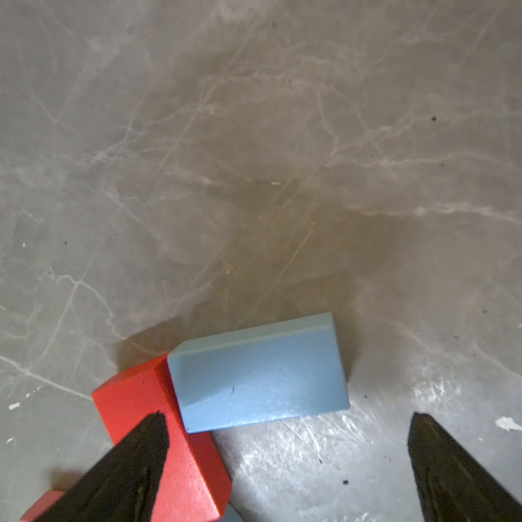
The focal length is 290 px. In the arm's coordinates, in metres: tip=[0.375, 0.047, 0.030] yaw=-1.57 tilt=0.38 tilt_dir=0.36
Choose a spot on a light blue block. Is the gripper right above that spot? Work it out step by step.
Light blue block: pixel (257, 375)
Going straight down, the gripper lands at: (286, 415)
Offset right in the picture ≈ -0.010 m
Offset up in the picture ≈ 0.013 m
Picture right, in the arm's axes = (cos(yaw), sin(yaw)) = (cos(-1.57), sin(-1.57)) = (0.001, -1.000)
Picture up, in the arm's axes = (-sin(yaw), cos(yaw)) = (1.000, 0.001)
Move = offset right · picture right + offset up · picture up = -0.010 · (0.001, -1.000) + 0.013 · (1.000, 0.001) = (0.013, 0.010) m
New position = tip + move = (0.375, 0.047) + (0.013, 0.010) = (0.388, 0.057) m
Length of the move = √(0.013² + 0.010²) = 0.016 m
Lined up (within 0.02 m)? 0.016 < 0.02, so yes
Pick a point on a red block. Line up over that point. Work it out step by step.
Red block: pixel (181, 474)
Going straight down, the gripper lands at: (286, 415)
Offset right in the picture ≈ -0.040 m
Offset up in the picture ≈ -0.026 m
Picture right, in the arm's axes = (cos(yaw), sin(yaw)) = (cos(-1.57), sin(-1.57)) = (0.001, -1.000)
Picture up, in the arm's axes = (-sin(yaw), cos(yaw)) = (1.000, 0.001)
Move = offset right · picture right + offset up · picture up = -0.040 · (0.001, -1.000) + (-0.026) · (1.000, 0.001) = (-0.026, 0.040) m
New position = tip + move = (0.375, 0.047) + (-0.026, 0.040) = (0.349, 0.087) m
Length of the move = √((-0.026)² + 0.040²) = 0.048 m
Lined up before moving (within 0.02 m)? 0.048 ≥ 0.02, so no
